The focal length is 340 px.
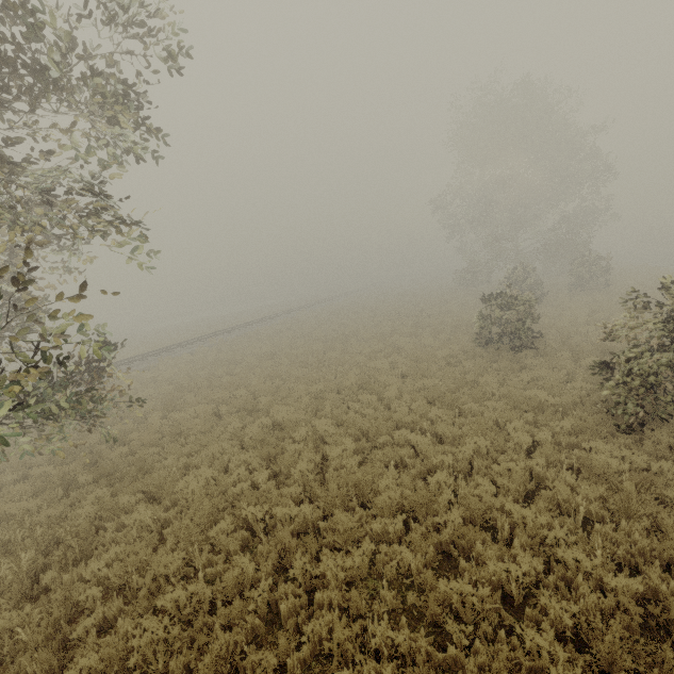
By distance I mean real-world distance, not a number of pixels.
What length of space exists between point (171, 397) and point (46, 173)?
1191cm

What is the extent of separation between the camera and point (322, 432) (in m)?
10.1

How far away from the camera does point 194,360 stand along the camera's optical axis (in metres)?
23.6

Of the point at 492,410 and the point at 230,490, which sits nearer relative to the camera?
the point at 230,490

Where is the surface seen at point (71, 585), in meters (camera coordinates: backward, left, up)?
(-5.92, 4.61, -4.32)

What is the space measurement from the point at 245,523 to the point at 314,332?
19097mm

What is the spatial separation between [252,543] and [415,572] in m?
3.29

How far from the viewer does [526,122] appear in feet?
99.0

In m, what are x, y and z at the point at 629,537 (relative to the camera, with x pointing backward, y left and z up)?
(-5.47, -4.69, -3.21)

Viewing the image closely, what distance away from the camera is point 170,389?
17.2 m

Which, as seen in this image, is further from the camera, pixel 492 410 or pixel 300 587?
pixel 492 410

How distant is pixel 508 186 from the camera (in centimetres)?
3135

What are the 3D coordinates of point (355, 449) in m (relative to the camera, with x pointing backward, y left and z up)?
(-9.40, -0.49, -3.12)

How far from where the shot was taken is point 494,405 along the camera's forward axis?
10137 millimetres

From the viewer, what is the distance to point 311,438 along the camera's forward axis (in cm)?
963

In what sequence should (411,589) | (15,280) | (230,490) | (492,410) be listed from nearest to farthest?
(15,280) → (411,589) → (230,490) → (492,410)

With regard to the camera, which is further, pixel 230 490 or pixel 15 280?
pixel 230 490

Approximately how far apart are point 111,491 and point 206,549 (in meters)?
4.42

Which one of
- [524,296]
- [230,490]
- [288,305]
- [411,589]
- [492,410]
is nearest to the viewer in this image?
[411,589]

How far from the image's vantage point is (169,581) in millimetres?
5846

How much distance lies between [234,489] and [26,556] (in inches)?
160

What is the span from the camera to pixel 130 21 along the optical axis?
5921 millimetres
